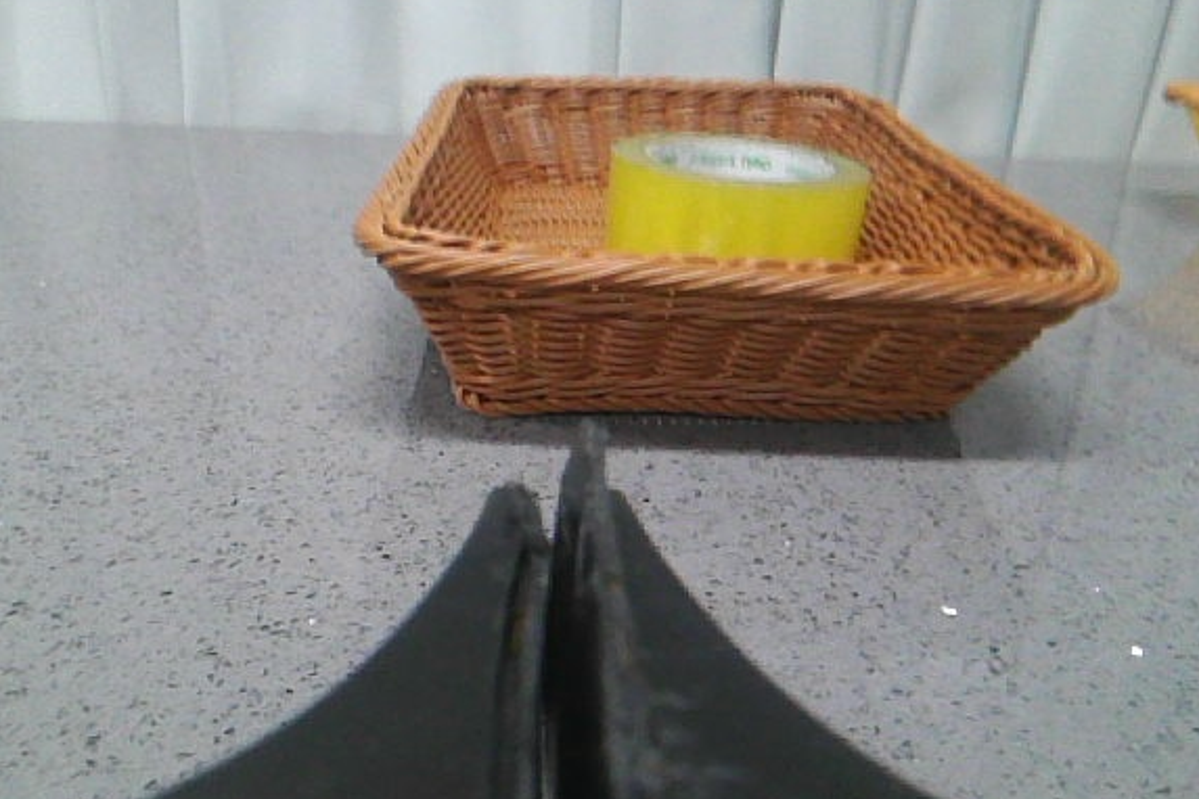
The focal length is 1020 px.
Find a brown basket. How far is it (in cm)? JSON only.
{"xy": [884, 333], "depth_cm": 31.7}
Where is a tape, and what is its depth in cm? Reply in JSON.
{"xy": [687, 195], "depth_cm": 40.0}
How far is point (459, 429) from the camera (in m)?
0.344
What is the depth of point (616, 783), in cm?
6.6
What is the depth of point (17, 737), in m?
0.213
